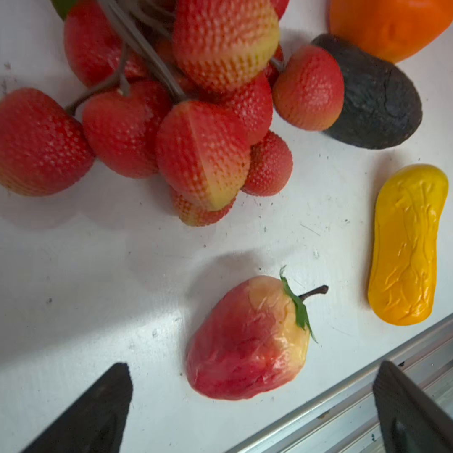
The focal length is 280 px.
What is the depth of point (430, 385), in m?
0.283
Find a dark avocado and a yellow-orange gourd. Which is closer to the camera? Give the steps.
Dark avocado: at (381, 114), depth ≈ 17.7 cm
Yellow-orange gourd: at (412, 196), depth ≈ 21.8 cm
Depths: 17.7 < 21.8
Closer: dark avocado
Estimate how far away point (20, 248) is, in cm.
13.3
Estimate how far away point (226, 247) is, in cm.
18.2
